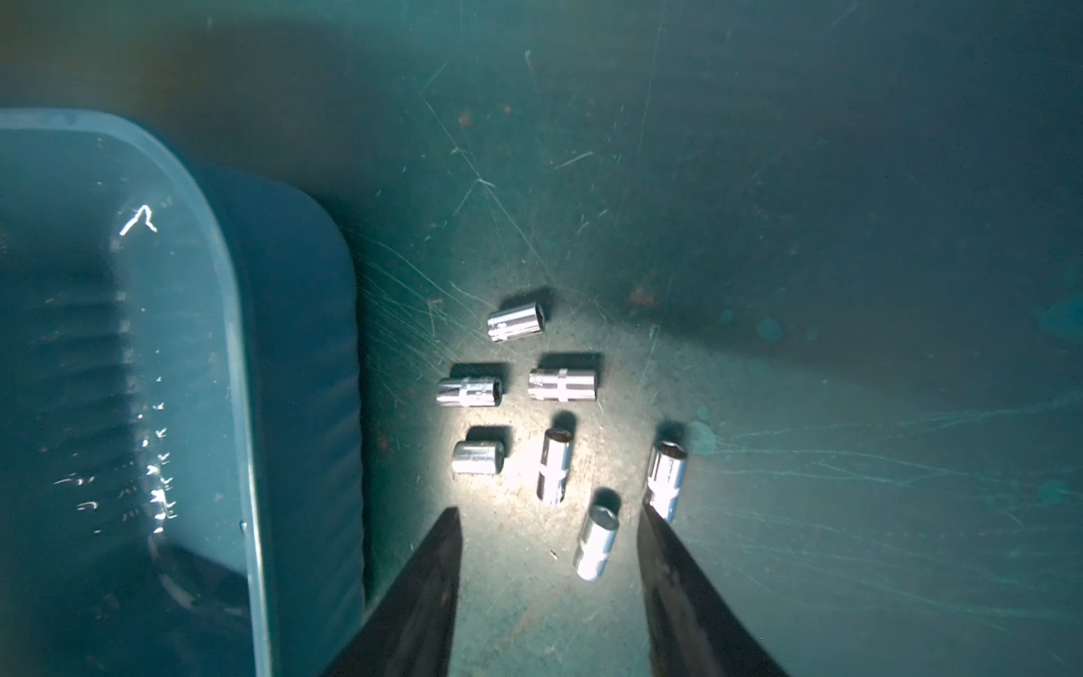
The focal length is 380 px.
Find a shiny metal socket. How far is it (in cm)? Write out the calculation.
Position in the image: (513, 322)
Edges: (487, 329), (543, 315)
Apparent size = sqrt((543 - 487)^2 + (329 - 315)^2) = 58 px
Actual size: about 2.3 cm
Distance = focal length * actual size / apparent size = 380 * 2.3 / 58 = 15.1 cm
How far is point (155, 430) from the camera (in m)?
0.210
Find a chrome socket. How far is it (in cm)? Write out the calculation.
Position in the image: (468, 391)
Edges: (437, 392), (501, 392)
Apparent size = 501 - 437 = 64 px
Actual size: about 2.7 cm
Distance = focal length * actual size / apparent size = 380 * 2.7 / 64 = 16.0 cm
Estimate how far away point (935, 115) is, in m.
0.117
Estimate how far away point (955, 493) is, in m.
0.130
